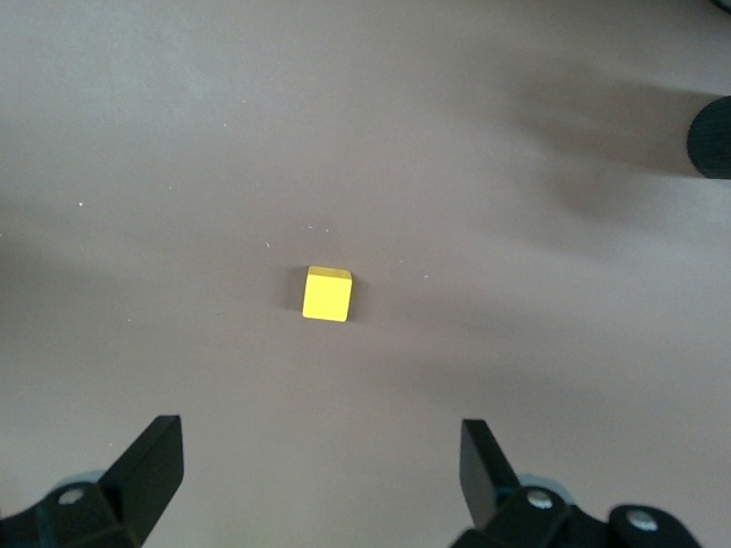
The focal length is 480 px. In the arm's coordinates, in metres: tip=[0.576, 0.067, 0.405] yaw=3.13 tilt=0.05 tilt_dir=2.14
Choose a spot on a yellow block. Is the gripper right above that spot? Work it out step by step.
Yellow block: pixel (328, 286)
Spot straight below the gripper: (336, 255)
Offset right in the image ≈ -0.009 m
Offset up in the image ≈ -0.028 m
Image right, in the arm's axes = (cos(yaw), sin(yaw)) = (cos(3.13), sin(3.13)) = (-1.000, 0.012)
Image up, in the arm's axes = (-sin(yaw), cos(yaw)) = (-0.012, -1.000)
Move = offset right × image right + offset up × image up = -0.009 × (-1.000, 0.012) + (-0.028) × (-0.012, -1.000) = (0.009, 0.028) m
Goal = tip + move = (0.576, 0.067) + (0.009, 0.028) = (0.585, 0.095) m
Distance to move = √(0.009² + 0.028²) = 0.029 m
Lined up (within 0.02 m)? 0.029 ≥ 0.02, so no
